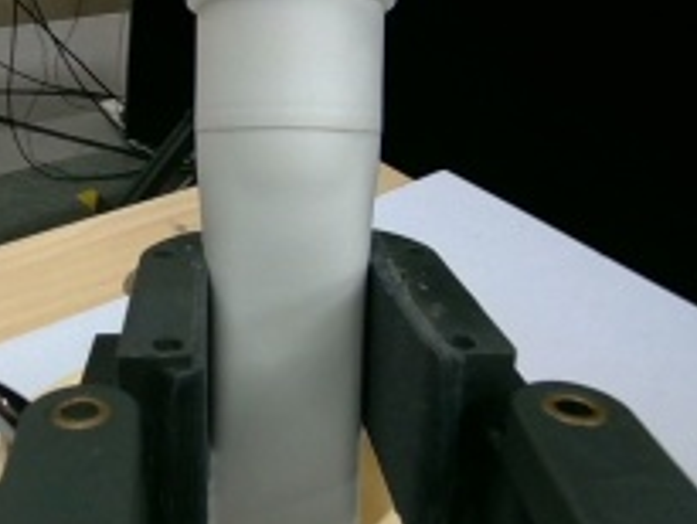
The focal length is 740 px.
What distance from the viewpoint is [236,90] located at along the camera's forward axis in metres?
0.08

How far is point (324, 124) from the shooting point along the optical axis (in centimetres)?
7.9

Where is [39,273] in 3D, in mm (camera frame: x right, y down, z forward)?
(-177, 7, 402)

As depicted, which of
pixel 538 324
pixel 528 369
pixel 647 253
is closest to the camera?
pixel 528 369

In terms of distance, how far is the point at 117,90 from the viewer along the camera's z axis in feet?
6.55

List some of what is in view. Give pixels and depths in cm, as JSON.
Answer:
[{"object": "white tube", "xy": [283, 294], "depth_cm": 8.1}]

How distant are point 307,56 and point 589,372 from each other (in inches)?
14.39

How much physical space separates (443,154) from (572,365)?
0.81 m

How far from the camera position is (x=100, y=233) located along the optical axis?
0.45 m

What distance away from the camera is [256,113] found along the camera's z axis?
7.7 cm

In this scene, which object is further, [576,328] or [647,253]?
[647,253]

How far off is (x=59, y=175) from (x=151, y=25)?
1.407 feet

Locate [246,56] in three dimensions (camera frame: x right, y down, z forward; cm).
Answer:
(-1.1, -2.2, 7.7)

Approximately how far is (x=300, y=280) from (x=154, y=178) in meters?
1.33

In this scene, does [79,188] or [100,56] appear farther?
[100,56]

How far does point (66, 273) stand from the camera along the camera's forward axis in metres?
0.41

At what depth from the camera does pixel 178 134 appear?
1360 millimetres

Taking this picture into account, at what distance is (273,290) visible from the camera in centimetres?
8.1
